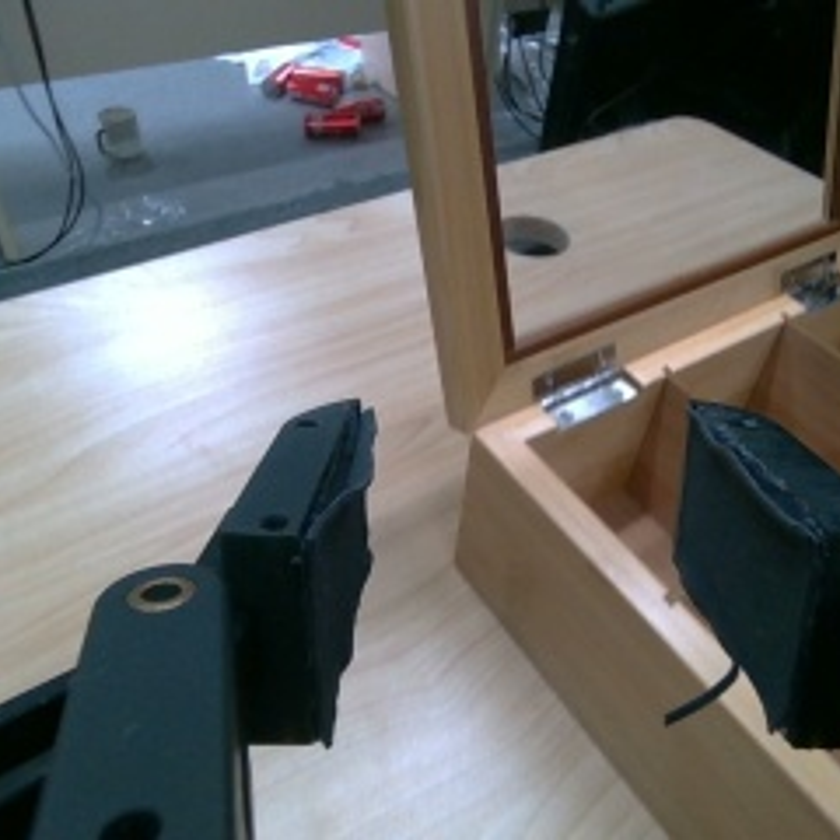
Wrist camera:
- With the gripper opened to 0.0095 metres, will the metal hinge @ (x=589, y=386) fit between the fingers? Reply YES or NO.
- NO
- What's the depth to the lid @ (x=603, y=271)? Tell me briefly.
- Seen from the camera, the lid @ (x=603, y=271) lies at a depth of 28.5 centimetres.
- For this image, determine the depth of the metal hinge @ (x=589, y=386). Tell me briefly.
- The camera is separated from the metal hinge @ (x=589, y=386) by 26.7 centimetres.
